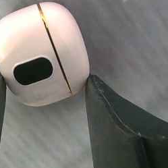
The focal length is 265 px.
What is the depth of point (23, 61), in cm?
12.6
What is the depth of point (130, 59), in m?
0.150
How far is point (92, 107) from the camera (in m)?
0.117
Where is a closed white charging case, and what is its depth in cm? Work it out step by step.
Pixel: (40, 54)
Edge pixels: (23, 8), (58, 100)
Span in pixels = sqrt((58 - 23)^2 + (100 - 8)^2) = 98 px
Real span ≈ 5.0 cm
Depth = focal length * real span / span in pixels = 265 * 5.0 / 98 = 13.5 cm
